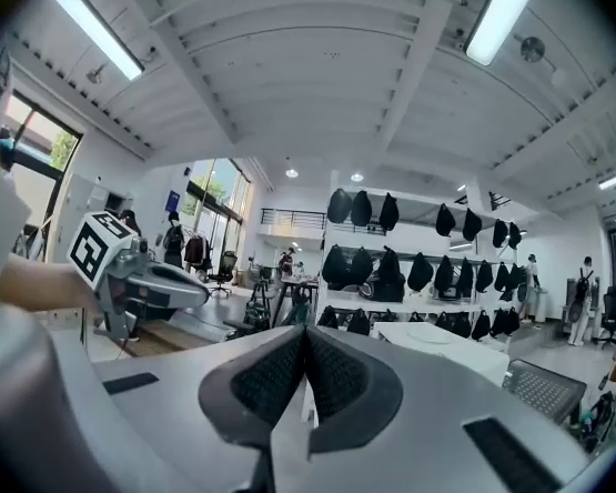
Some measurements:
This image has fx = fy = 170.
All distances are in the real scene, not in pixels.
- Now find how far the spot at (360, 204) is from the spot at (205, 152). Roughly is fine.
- 233 centimetres
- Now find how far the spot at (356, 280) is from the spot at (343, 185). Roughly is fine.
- 71 centimetres
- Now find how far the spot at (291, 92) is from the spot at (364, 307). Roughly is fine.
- 208 centimetres
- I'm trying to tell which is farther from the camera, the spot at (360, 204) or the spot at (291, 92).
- The spot at (291, 92)
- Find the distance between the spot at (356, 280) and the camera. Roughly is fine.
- 110 centimetres
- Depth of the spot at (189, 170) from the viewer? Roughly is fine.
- 327 centimetres
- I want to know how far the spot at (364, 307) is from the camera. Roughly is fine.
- 110 centimetres
